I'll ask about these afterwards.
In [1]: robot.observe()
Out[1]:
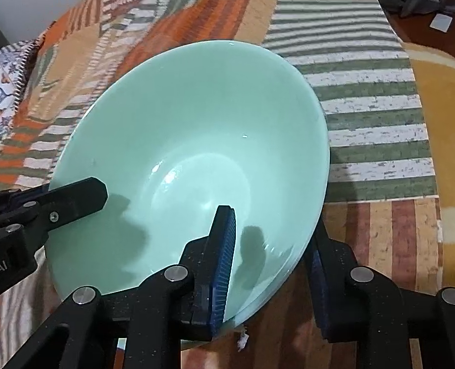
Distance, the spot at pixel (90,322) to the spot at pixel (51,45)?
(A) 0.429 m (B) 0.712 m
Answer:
B
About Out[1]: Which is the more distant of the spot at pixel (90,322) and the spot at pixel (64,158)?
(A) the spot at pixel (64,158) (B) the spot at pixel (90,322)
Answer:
A
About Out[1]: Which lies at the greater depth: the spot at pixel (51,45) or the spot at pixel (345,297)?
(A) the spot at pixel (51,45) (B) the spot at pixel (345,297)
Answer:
A
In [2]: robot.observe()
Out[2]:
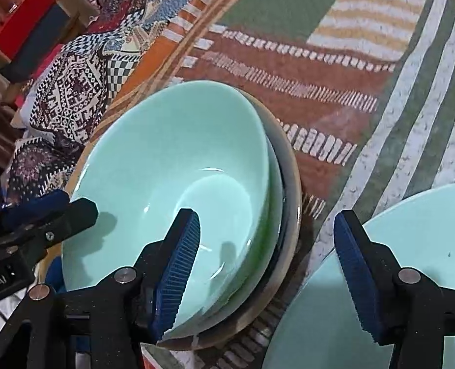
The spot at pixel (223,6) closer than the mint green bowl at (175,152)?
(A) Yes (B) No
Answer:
B
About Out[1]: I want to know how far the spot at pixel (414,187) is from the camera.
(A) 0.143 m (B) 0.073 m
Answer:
A
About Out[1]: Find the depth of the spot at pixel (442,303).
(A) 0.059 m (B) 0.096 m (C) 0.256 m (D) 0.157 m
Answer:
A
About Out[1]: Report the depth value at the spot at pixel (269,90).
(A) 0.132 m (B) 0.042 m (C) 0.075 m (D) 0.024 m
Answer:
A
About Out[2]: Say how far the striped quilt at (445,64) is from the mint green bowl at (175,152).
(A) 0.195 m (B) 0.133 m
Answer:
A
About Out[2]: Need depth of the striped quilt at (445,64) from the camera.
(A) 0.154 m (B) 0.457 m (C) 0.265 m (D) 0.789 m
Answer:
A
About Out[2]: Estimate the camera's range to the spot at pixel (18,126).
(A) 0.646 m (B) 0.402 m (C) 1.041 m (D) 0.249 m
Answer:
A
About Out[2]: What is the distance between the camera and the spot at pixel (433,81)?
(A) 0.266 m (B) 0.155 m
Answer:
B
